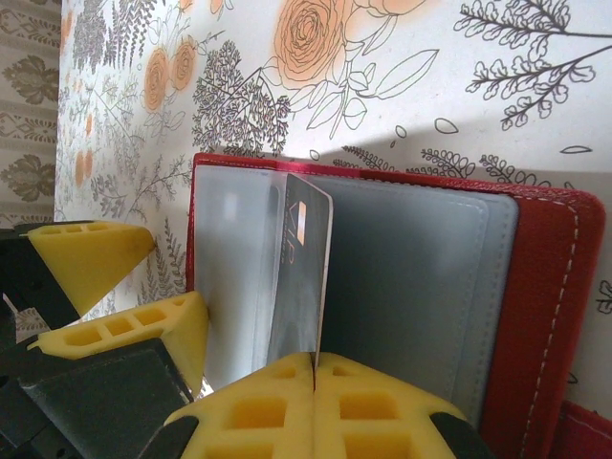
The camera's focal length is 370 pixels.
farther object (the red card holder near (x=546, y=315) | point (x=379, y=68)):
point (x=379, y=68)
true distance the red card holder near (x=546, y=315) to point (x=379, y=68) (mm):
78
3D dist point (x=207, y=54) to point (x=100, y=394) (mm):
158
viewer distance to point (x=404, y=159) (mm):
103
